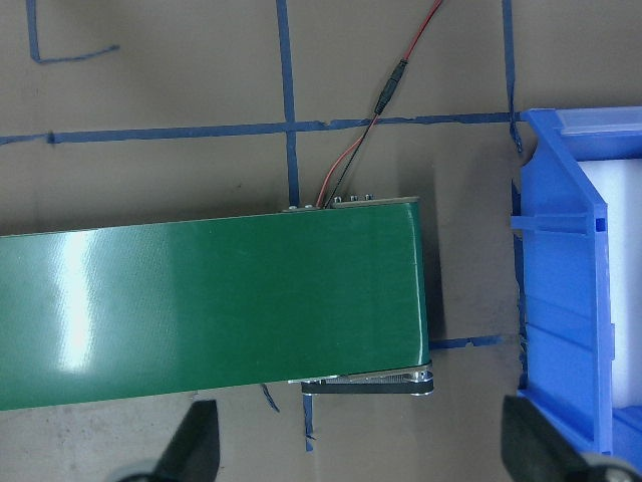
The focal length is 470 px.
**Question:** Does the spot at pixel (353, 448) fall at a range of less than 30 centimetres from the camera? Answer in JSON.
**Answer:** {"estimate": false}

**Question:** If I'm looking through this camera, how far away is the spot at pixel (580, 328)? In centimetres, please. Answer in JSON.
**Answer:** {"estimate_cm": 40.3}

**Question:** What is the true 3D distance from the spot at pixel (21, 203) to the spot at pixel (580, 328)? In centimetres, please. Answer in JSON.
**Answer:** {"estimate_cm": 53.4}

**Question:** Where along the depth axis is the spot at pixel (21, 203), counting from the camera? In centimetres, please. Answer in JSON.
**Answer:** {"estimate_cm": 45.7}

**Question:** Give me the depth of the spot at pixel (382, 115). In centimetres, please. Answer in JSON.
**Answer:** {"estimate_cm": 48.4}

**Question:** please estimate depth for the spot at pixel (488, 429)
In centimetres, please. Answer in JSON.
**Answer:** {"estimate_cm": 51.3}

**Question:** So is the spot at pixel (383, 31) further from the camera than 23 centimetres, would you say? Answer in JSON.
**Answer:** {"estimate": true}

